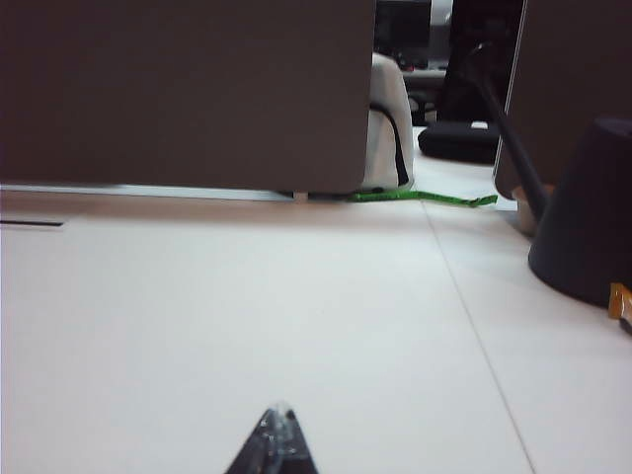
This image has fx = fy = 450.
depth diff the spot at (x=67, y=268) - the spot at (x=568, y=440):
21.1 centimeters
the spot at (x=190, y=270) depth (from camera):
52.3 centimeters
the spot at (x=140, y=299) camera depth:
46.4 centimeters
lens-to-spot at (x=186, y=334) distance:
41.1 centimeters
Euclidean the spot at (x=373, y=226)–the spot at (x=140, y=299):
33.6 centimeters
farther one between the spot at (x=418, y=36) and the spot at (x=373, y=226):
The spot at (x=418, y=36)
